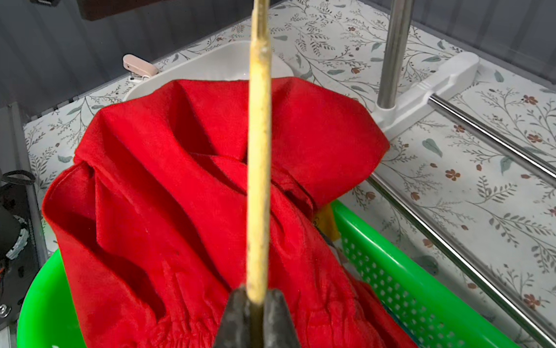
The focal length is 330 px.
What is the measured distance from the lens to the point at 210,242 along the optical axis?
0.741ft

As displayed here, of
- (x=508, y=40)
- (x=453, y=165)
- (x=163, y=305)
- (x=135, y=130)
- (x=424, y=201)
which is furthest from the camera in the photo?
(x=508, y=40)

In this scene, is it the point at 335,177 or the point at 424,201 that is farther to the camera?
the point at 424,201

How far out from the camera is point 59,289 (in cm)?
29.5

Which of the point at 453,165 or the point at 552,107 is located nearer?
the point at 453,165

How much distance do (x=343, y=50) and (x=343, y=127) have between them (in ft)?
1.295

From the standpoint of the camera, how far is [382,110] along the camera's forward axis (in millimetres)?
428

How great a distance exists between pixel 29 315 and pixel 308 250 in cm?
23.7

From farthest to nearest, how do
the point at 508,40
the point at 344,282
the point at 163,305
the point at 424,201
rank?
the point at 508,40 > the point at 424,201 > the point at 163,305 > the point at 344,282

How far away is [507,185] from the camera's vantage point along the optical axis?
42.0cm

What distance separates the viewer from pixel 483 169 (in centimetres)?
43.5

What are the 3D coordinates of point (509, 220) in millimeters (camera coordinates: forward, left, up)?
(396, -259, -45)

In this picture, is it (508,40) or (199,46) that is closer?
(508,40)

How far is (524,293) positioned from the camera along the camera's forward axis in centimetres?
35.5

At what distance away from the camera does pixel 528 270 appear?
1.200ft

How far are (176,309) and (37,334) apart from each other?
0.123 m

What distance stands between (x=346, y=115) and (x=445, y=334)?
0.166m

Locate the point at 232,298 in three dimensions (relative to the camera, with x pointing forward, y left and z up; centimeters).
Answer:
(8.7, 1.2, -2.9)

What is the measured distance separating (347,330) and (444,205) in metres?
0.267

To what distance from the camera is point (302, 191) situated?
0.247m

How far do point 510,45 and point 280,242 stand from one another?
0.578m

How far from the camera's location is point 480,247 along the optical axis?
381mm

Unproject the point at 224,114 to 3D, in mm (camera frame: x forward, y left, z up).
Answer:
(258, 44, 46)
